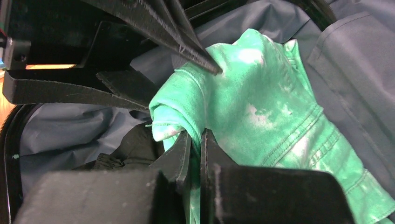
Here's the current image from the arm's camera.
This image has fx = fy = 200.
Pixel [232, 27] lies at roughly 26 cm from the camera.
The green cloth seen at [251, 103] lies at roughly 19 cm from the camera.
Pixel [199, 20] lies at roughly 25 cm from the camera.
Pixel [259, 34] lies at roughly 21 cm from the camera.
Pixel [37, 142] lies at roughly 27 cm from the camera.
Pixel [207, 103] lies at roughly 15 cm from the camera.
